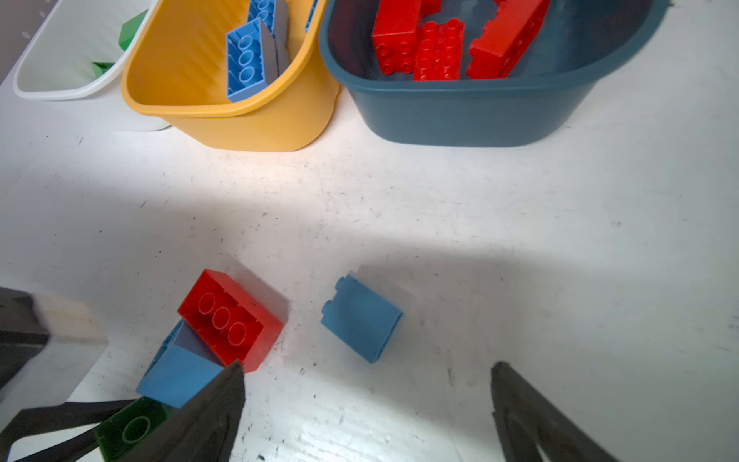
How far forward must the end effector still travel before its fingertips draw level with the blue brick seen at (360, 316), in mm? 51mm.
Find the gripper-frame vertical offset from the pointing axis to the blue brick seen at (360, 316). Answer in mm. Down: 24mm.
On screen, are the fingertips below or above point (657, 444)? Above.
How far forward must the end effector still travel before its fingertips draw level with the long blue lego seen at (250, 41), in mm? 182mm.
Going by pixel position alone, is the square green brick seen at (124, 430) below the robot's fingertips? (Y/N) Y.
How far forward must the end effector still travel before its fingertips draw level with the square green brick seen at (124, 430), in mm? 28mm.
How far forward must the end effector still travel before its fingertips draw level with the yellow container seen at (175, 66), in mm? 204mm.
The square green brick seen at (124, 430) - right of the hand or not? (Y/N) N.
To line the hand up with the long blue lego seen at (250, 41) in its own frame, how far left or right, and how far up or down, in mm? Left: 90mm / up: 118mm.
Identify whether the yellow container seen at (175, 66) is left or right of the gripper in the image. Left.
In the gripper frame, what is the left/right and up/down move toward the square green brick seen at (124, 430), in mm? Left: 148mm / down: 87mm.
